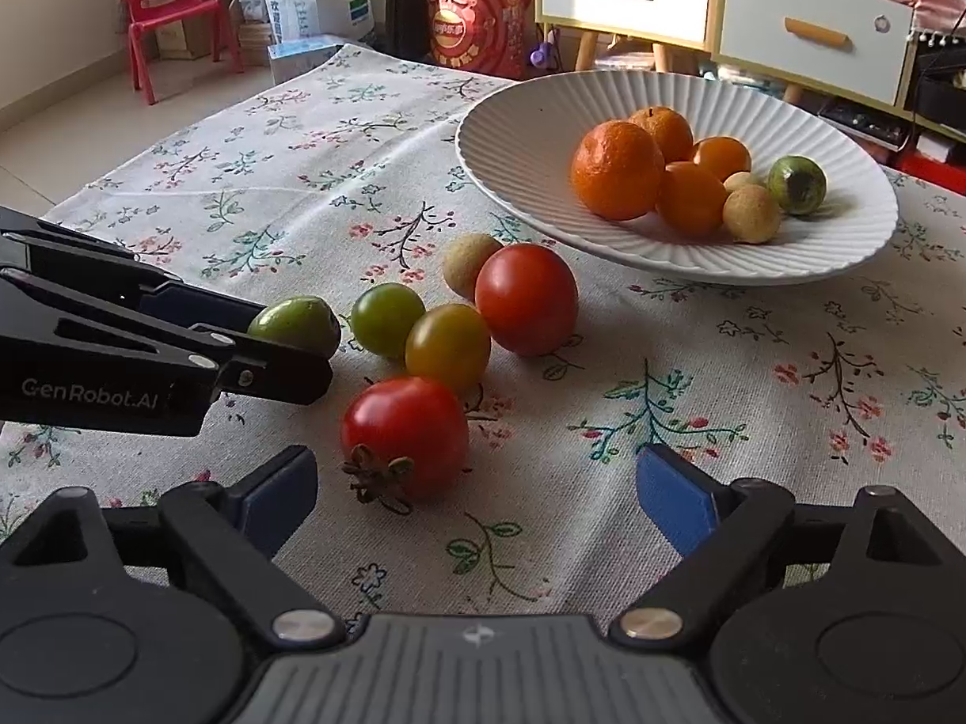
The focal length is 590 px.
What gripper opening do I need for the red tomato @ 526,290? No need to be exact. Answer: My estimate is 3 centimetres.
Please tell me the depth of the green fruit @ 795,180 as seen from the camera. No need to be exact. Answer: Depth: 22 centimetres.
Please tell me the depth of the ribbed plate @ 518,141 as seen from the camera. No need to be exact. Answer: Roughly 28 centimetres from the viewpoint.
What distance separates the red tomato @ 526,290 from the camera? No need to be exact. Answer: About 19 centimetres.
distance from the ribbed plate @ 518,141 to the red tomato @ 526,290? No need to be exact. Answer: It comes to 11 centimetres.
